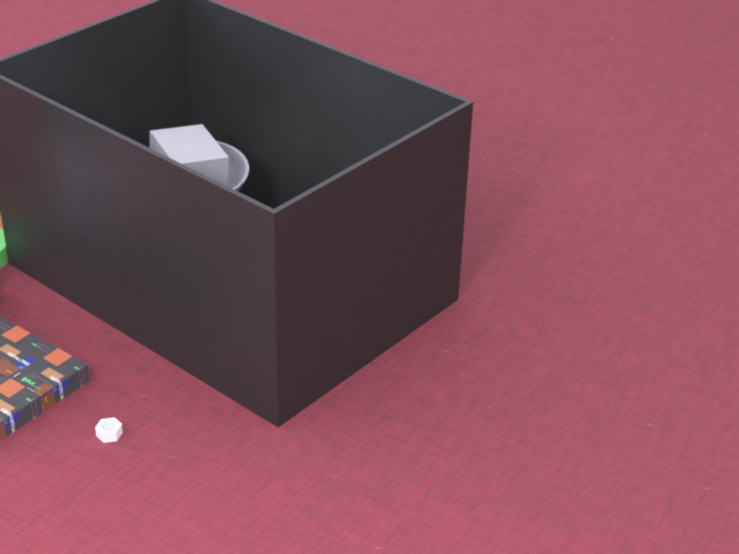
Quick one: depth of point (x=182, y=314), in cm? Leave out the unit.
119
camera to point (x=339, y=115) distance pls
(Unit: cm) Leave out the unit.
132
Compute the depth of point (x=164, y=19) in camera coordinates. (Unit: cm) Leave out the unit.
139
